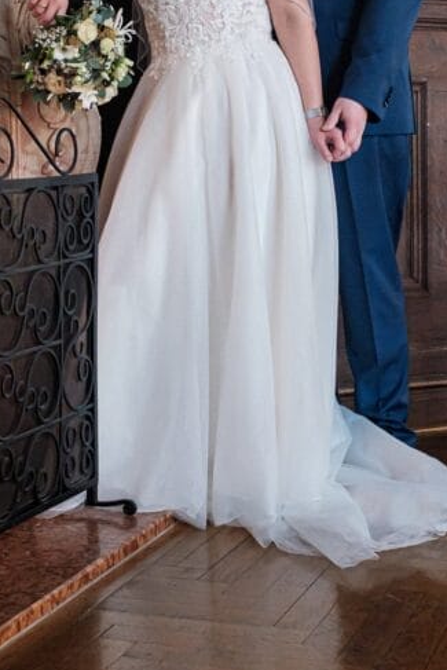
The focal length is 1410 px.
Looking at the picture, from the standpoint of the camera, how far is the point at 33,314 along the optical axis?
2.87 meters

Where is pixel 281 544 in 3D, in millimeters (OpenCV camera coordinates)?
(121, 439, 3031)

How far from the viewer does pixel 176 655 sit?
7.95 feet

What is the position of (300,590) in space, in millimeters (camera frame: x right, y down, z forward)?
(146, 486, 2749)

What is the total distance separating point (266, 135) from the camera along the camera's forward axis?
3.28m

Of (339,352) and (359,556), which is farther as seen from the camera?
(339,352)

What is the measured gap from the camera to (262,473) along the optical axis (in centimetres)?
313

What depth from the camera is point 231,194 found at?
3250mm

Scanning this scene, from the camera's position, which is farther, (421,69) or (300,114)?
(421,69)

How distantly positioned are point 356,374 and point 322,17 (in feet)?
3.04

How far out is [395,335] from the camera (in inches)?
145

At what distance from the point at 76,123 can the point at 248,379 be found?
0.74 metres

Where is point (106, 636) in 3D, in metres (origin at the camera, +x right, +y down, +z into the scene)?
(-0.21, 0.53, 2.52)

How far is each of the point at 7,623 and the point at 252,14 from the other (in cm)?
159

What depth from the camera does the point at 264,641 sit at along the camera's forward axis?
2.48 m

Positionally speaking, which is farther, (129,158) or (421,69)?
(421,69)

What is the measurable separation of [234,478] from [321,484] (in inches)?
7.9

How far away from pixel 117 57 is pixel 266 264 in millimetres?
588

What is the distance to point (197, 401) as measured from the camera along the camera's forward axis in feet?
10.3

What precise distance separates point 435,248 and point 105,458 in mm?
1468

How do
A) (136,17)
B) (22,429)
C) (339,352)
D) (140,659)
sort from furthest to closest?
(339,352)
(136,17)
(22,429)
(140,659)

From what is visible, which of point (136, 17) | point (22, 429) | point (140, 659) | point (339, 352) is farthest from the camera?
point (339, 352)

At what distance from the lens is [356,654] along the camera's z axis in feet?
7.95
